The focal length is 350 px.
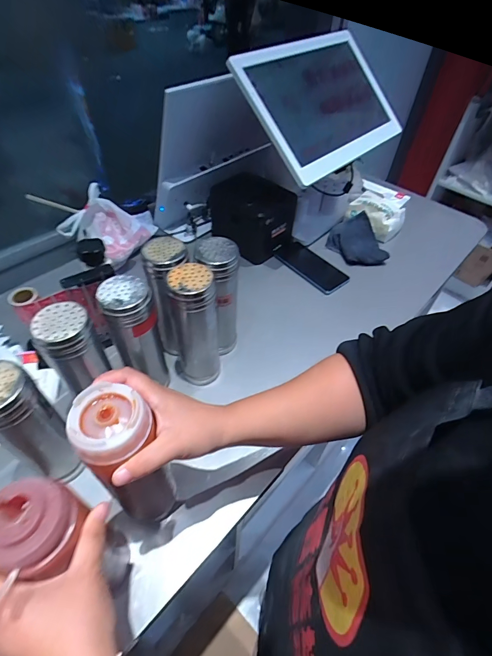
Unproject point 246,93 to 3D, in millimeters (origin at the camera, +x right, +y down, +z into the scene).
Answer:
(1, -406, 609)

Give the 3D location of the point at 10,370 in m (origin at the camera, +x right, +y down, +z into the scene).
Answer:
(-0.229, 0.042, 0.343)

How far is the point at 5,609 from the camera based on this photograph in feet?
0.752

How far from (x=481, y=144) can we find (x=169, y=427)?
1942mm

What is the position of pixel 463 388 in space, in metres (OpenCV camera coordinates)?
(0.143, 0.040, 0.231)

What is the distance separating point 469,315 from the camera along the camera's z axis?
28.6 cm

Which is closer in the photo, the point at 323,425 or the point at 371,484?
the point at 371,484

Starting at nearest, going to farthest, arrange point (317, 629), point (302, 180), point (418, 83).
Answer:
point (317, 629) < point (302, 180) < point (418, 83)

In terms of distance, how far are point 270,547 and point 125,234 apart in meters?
1.028

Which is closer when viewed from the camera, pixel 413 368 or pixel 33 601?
pixel 33 601

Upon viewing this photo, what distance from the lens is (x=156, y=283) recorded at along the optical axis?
19.10 inches

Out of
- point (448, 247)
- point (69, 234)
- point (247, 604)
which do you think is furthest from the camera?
point (247, 604)

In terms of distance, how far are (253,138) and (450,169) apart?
1.316 m

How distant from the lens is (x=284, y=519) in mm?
1134

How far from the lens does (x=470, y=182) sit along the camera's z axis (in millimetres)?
1628

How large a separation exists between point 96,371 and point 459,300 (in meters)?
1.843

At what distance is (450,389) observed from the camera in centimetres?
24.2

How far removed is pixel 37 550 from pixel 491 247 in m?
2.041

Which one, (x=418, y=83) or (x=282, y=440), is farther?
(x=418, y=83)

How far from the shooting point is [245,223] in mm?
689

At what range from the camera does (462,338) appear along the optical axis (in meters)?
0.272

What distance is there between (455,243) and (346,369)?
0.642 m

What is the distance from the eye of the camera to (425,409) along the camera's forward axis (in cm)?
25.1
